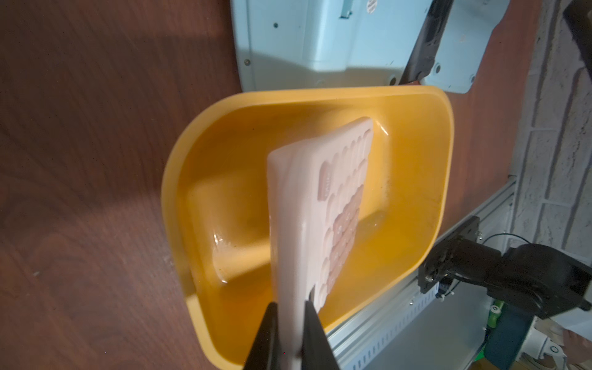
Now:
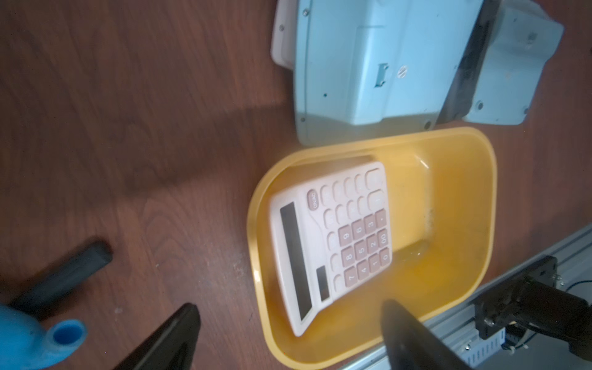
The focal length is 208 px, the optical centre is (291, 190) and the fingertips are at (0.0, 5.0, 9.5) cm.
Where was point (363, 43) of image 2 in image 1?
out of view
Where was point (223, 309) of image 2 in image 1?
[155, 314]
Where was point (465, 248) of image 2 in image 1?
[417, 217]
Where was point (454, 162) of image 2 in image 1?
[415, 128]
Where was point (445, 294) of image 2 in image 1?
[399, 264]
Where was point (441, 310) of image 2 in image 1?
[396, 280]
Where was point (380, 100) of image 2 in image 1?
[345, 39]
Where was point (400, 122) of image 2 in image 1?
[365, 75]
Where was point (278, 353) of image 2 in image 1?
[220, 361]
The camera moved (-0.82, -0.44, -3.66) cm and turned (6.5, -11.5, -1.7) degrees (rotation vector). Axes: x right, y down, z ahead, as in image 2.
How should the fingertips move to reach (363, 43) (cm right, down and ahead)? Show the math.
In image 1: out of view, so can't triangulate
Depth by eye ≈ 14.2 cm
Right of the camera ≈ 4.9 cm
Down from the camera ≈ -9.4 cm
Offset = (right, down, depth) - fingertips = (4.9, -9.4, 14.2) - (0.0, 5.0, 9.5) = (4.9, -14.4, 4.7) cm
Between the fingers? no
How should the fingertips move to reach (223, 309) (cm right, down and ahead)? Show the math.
In image 1: (155, 314)
Lens distortion: small
Corrected for the turn = (155, 314) rotated by (-6.5, 11.5, 1.7) degrees = (197, 329)
Shift in x = 197 - 223 = -26 px
Pixels from centre = 197 - 291 = -94 px
Depth = (focal length × move right - pixels from centre × move ahead) / shift = (208 × (-0.82) - (-94) × (-3.66)) / (-26) = (-170.56 - 344.04) / (-26) = -514.6 / (-26) = 19.8 cm
Right of the camera ≈ -6.4 cm
Down from the camera ≈ 10.6 cm
Offset = (right, down, depth) - fingertips = (-6.4, 10.6, 19.8) - (0.0, 5.0, 9.5) = (-6.4, 5.6, 10.3) cm
Between the fingers? no
